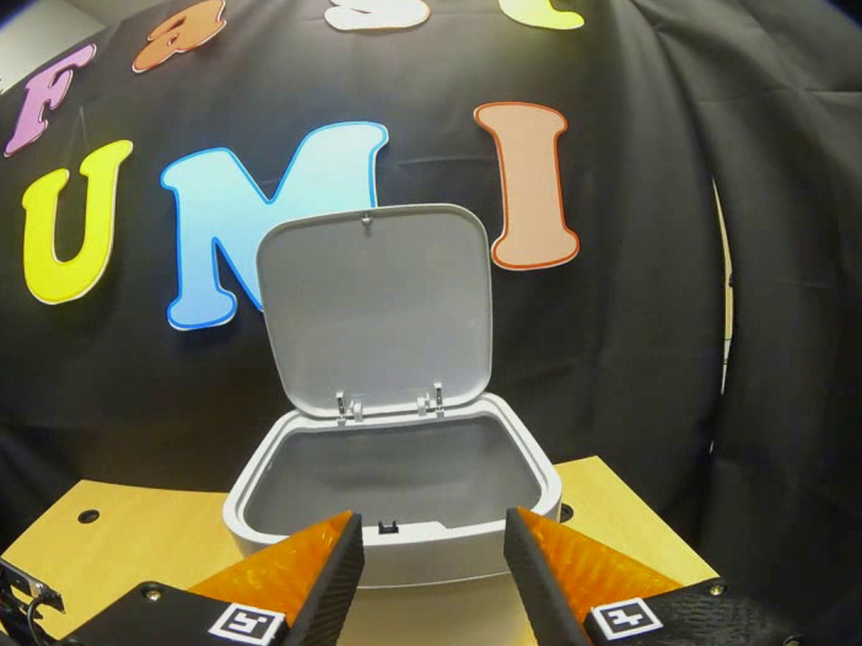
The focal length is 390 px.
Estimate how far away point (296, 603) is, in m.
0.08
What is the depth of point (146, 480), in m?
0.55
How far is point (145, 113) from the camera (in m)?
0.42
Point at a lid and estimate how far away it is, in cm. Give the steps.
Position in the image: (373, 274)
Endpoints: (265, 323), (490, 298)
Span in pixels = sqrt((490 - 265)^2 + (323 - 298)^2) = 226 px
True span ≈ 18.0 cm
Distance = focal length * true span / span in pixels = 390 * 18.0 / 226 = 31.1 cm
